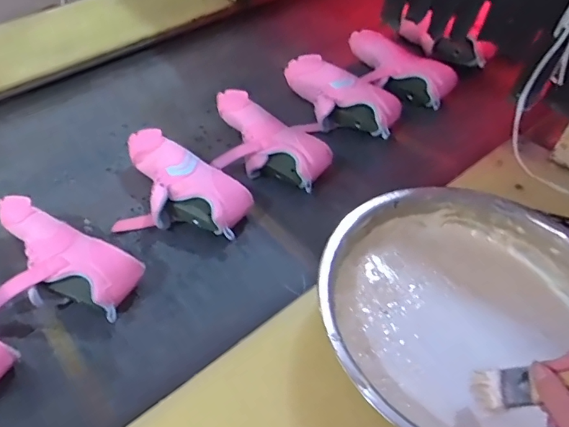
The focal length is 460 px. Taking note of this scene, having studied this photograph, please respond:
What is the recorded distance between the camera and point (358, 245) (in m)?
0.60

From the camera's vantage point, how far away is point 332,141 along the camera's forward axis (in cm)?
94.4

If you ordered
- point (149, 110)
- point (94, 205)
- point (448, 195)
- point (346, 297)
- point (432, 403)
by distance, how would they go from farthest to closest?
point (149, 110)
point (94, 205)
point (448, 195)
point (346, 297)
point (432, 403)

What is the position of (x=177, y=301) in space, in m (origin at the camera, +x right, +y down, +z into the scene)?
(-0.156, 0.127, 0.652)

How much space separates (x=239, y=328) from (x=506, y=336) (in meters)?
0.33

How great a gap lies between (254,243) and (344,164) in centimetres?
30.0

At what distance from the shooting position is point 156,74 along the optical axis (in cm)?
106.7

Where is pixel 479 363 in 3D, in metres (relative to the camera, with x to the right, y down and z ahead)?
(0.220, 0.171, 0.548)

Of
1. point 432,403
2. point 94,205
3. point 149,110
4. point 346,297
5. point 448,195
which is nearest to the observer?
point 432,403

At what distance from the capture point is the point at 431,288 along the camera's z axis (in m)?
0.60

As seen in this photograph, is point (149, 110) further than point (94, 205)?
Yes

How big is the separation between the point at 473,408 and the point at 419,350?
0.08 metres

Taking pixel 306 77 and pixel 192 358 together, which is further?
pixel 306 77

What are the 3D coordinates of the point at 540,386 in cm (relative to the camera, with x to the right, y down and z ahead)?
(21.3, 14.6, 40.9)

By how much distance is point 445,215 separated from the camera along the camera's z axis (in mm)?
642

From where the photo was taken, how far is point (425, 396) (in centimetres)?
50.4

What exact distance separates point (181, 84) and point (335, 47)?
42.9cm

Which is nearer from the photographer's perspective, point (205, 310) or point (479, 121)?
point (205, 310)

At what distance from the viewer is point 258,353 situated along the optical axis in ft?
1.76

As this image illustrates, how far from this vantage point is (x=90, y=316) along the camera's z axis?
2.038 feet

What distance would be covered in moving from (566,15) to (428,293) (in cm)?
49.1

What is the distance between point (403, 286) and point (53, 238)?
48.0cm

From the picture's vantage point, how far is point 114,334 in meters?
0.61
